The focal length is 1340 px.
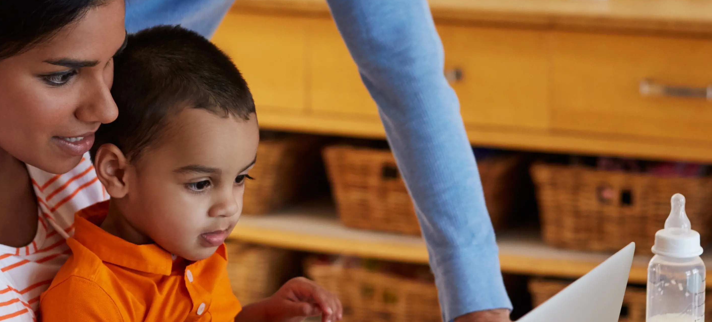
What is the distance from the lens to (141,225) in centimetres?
119

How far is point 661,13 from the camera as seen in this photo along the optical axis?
2.42 m

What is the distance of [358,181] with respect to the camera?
2.73 metres

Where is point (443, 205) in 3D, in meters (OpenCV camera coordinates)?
(0.10, 0.05, 1.48)

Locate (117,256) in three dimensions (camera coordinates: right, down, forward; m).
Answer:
(-0.21, 0.08, 1.15)

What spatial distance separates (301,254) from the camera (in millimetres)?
2986

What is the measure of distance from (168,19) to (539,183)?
1150 mm

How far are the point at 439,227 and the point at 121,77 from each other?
448mm

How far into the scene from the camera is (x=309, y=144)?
2.95 m

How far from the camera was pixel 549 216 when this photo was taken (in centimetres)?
262

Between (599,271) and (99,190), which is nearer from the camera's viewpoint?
(599,271)

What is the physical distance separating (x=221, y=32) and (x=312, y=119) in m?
0.27

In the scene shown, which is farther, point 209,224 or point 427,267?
point 427,267

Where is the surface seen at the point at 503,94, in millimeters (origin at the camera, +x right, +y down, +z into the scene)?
(283, -128, 2566)

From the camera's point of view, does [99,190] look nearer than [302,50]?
Yes

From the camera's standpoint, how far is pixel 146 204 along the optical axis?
3.88 feet

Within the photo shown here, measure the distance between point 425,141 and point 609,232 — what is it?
1.17 m

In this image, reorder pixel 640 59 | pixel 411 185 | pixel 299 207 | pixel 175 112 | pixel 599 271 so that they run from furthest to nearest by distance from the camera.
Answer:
1. pixel 299 207
2. pixel 640 59
3. pixel 411 185
4. pixel 175 112
5. pixel 599 271

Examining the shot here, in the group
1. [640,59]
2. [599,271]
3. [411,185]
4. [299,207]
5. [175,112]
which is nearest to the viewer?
[599,271]

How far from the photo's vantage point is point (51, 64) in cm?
104

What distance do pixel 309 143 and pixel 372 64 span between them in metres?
1.43

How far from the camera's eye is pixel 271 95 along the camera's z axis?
2758mm

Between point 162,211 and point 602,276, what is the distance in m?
0.43
